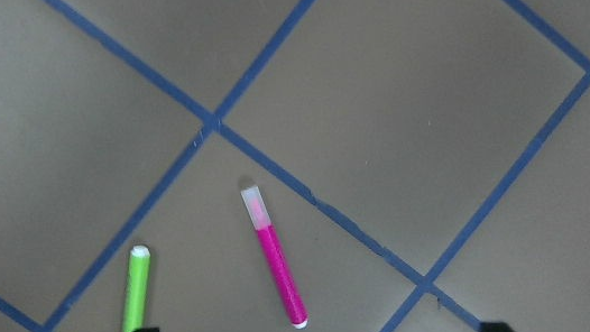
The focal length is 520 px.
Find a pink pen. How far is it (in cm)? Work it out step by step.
Location: (292, 301)
Endpoints: (248, 187), (302, 327)
Span in pixels = √((302 − 248)² + (327 − 187)²) = 150 px
True span ≈ 13.6 cm
Depth = focal length × true span / span in pixels = 520 × 13.6 / 150 = 47.1 cm
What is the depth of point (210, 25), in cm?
43.2
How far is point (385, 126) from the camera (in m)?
0.449
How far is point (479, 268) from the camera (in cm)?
46.8
